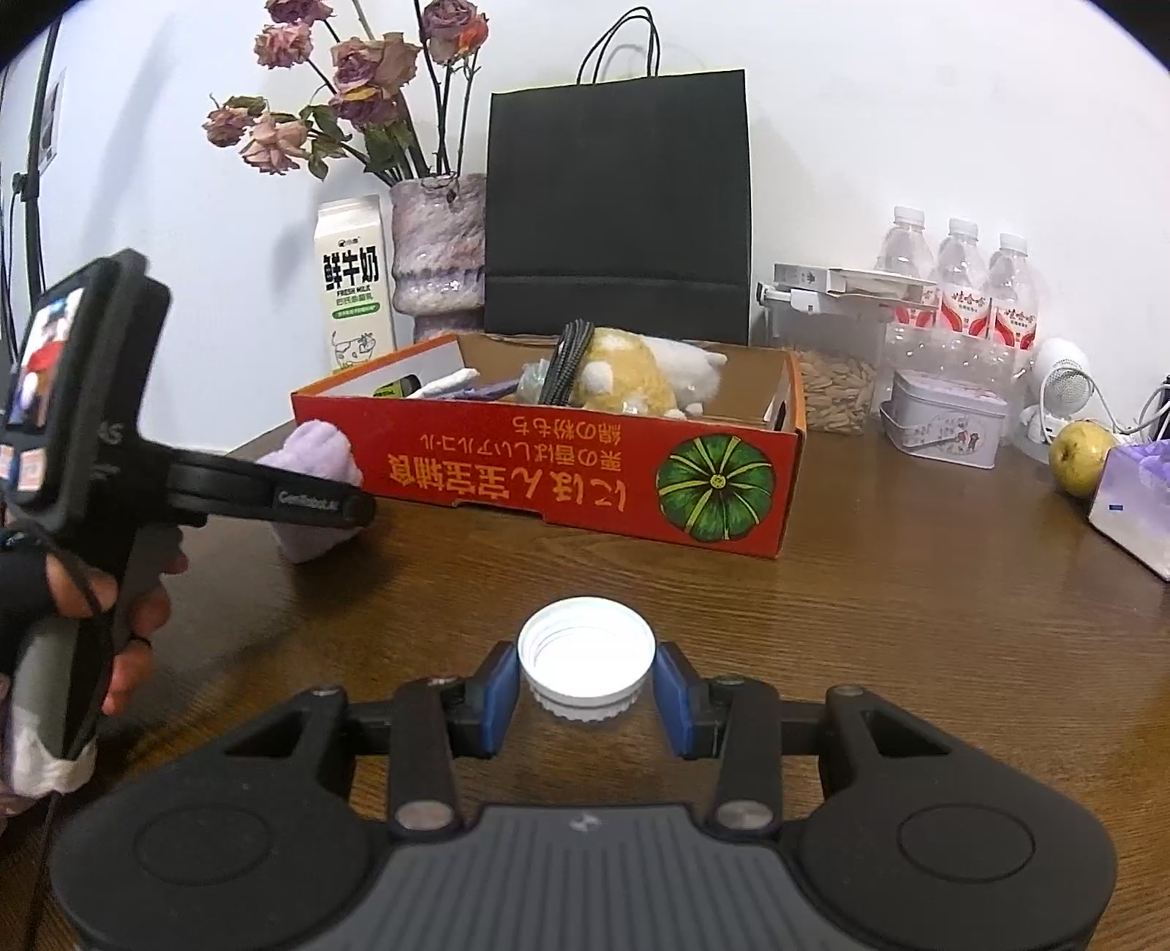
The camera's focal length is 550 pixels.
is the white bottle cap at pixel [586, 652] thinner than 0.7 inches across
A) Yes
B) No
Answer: B)
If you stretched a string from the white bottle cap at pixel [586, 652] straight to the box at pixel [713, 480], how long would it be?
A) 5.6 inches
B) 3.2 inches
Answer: A)
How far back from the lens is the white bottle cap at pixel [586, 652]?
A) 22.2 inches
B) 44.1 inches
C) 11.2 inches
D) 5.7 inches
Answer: D)
